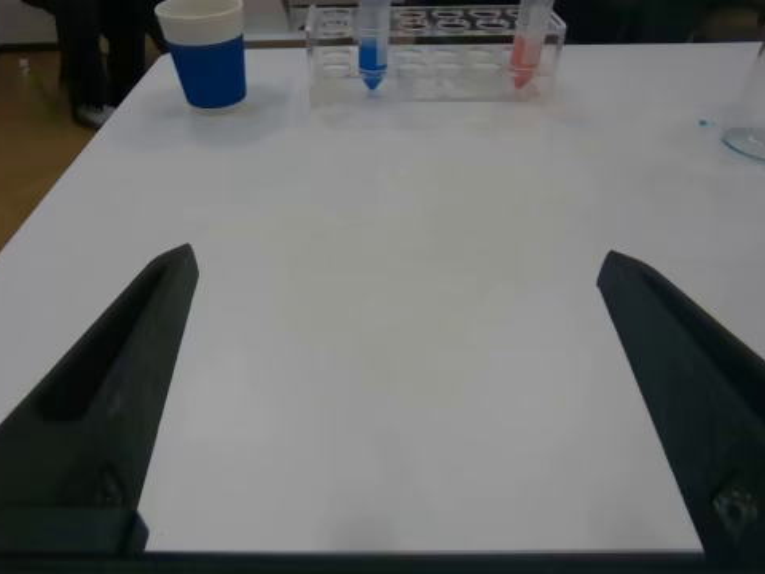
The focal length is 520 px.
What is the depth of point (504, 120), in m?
0.482
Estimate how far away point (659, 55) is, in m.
0.594
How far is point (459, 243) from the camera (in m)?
0.351
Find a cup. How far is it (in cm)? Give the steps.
Location: (204, 62)
Opposite edges: (173, 56), (243, 53)
Size in the image = sqrt((243 - 173)**2 + (56 - 53)**2) = 70 px
Actual size ~ 6.2 cm
Depth = focal length * actual size / size in the image = 520 * 6.2 / 70 = 46.1 cm
